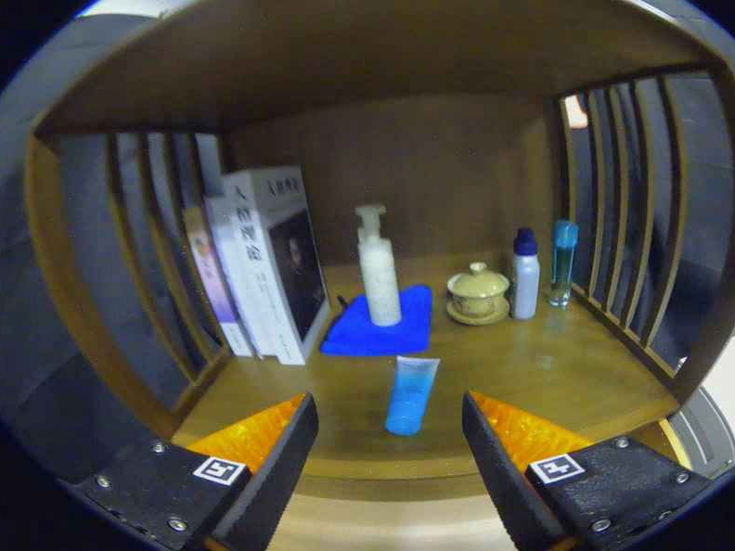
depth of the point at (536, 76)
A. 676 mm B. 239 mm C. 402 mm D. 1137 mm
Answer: B
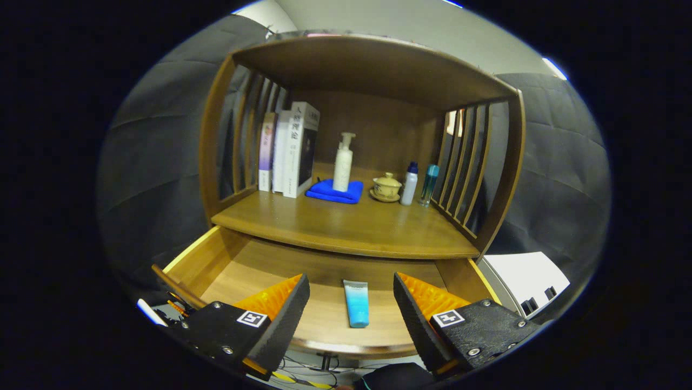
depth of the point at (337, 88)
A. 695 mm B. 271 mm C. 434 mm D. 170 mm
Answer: C
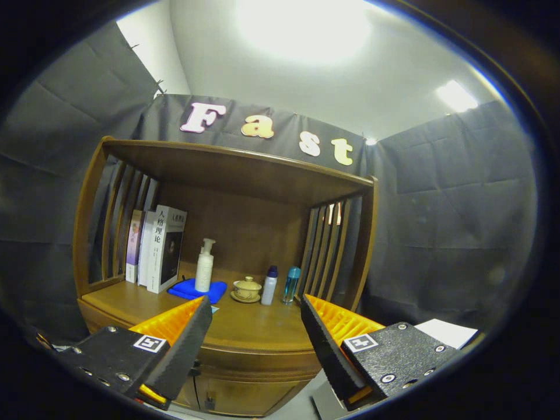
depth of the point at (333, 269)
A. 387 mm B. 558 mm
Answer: A
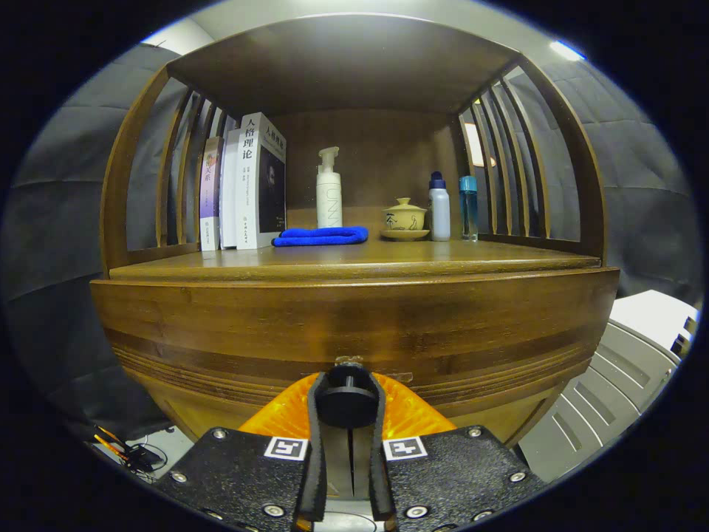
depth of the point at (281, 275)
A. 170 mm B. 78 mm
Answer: A
